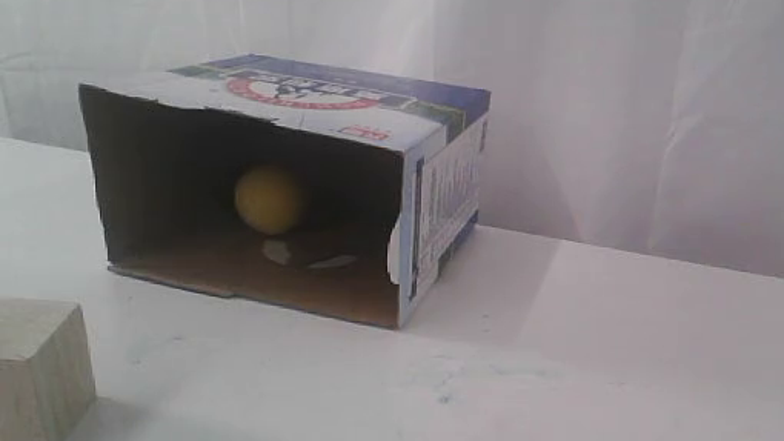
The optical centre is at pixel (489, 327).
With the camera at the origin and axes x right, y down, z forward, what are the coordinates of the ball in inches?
-7.7, -4.5, 26.7
